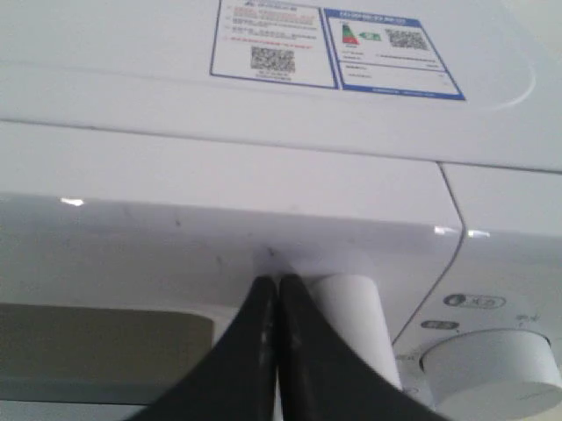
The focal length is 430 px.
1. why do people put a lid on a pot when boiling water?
the lid keeps the heat in so the water boils faster.
2. Report the depth value at the point at column 347, row 320. A rough figure will do. Spell it out.
one hundred fourteen millimetres
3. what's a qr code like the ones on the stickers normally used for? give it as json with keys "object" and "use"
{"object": "qr code", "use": "scanning with a phone to open a link or get information"}
4. I want to know how far pixel column 432, row 267 is from the camera. A rough figure will do. Spell it out.
one hundred twenty-three millimetres
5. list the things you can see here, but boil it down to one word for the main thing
appliance
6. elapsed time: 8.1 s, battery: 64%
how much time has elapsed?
8.1 s
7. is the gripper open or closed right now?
pretty much closed
